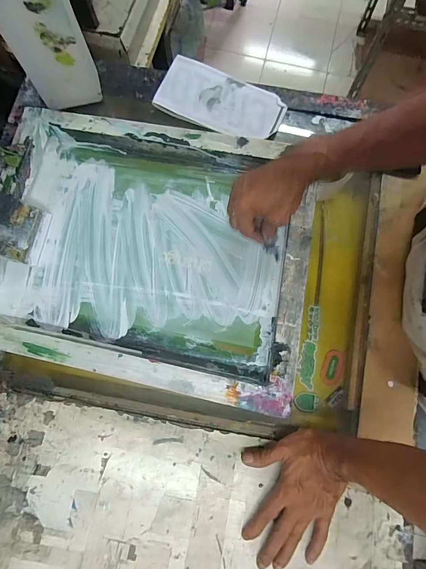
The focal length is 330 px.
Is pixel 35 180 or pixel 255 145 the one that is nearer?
pixel 255 145

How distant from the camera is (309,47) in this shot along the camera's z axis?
1604 millimetres

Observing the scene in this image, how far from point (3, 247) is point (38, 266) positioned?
5.1 centimetres

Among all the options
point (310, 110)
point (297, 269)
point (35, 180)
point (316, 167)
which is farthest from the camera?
point (310, 110)

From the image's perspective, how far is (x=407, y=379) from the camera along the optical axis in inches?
18.83

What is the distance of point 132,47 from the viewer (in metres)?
0.65

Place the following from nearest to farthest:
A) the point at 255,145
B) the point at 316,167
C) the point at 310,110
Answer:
the point at 316,167
the point at 255,145
the point at 310,110

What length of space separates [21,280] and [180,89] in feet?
1.33

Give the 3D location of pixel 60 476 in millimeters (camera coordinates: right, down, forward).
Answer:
(-205, 256, 450)

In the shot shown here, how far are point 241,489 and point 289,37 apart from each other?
1.91m

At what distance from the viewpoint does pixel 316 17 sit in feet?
5.27

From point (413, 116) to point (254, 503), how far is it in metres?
0.50

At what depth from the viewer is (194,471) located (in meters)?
0.45

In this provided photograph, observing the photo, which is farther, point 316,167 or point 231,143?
point 231,143

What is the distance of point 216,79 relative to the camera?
1.880 feet

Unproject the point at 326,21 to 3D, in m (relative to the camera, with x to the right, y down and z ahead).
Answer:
(0.555, -1.288, 1.608)

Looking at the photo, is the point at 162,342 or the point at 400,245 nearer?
the point at 162,342

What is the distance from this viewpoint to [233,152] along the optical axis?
47.6cm

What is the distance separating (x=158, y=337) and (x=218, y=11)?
166.7cm

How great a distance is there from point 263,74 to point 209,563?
1842 mm

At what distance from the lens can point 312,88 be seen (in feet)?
5.41

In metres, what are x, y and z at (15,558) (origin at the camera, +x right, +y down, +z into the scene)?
(-0.253, 0.349, 0.430)

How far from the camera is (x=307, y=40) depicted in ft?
5.27
